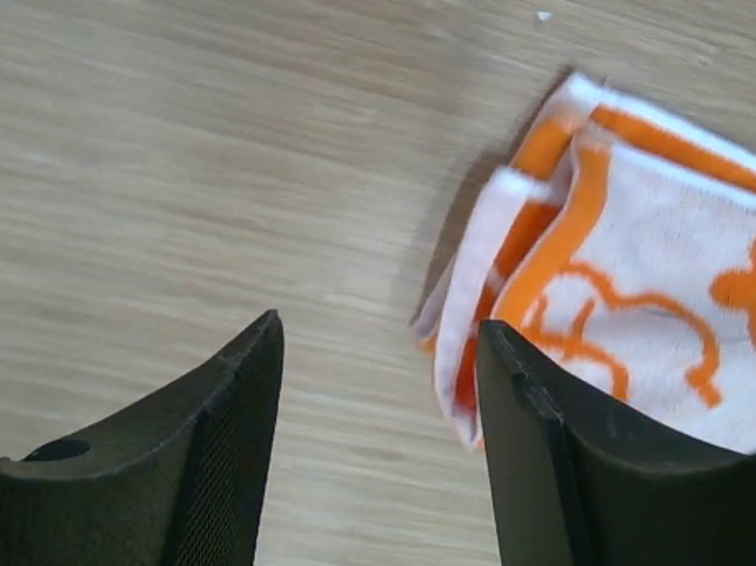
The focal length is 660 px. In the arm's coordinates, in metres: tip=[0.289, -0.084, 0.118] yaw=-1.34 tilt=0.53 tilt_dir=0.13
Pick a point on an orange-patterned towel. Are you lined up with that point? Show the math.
Orange-patterned towel: at (700, 282)
Where the gripper would land: (370, 202)
Offset right in the picture ≈ 0.137 m
Offset up in the picture ≈ -0.035 m
Picture right, in the arm's axes = (cos(yaw), sin(yaw)) = (cos(-1.34), sin(-1.34)) = (0.229, -0.973)
Picture up, in the arm's axes = (-sin(yaw), cos(yaw)) = (0.973, 0.229)
Move = offset right × picture right + offset up × picture up = 0.137 × (0.229, -0.973) + (-0.035) × (0.973, 0.229) = (-0.003, -0.141) m
Target = tip + move = (0.289, -0.084) + (-0.003, -0.141) = (0.286, -0.225) m
Length of the move = √((-0.003)² + (-0.141)²) = 0.141 m
Lined up (within 0.02 m)? 0.141 ≥ 0.02, so no
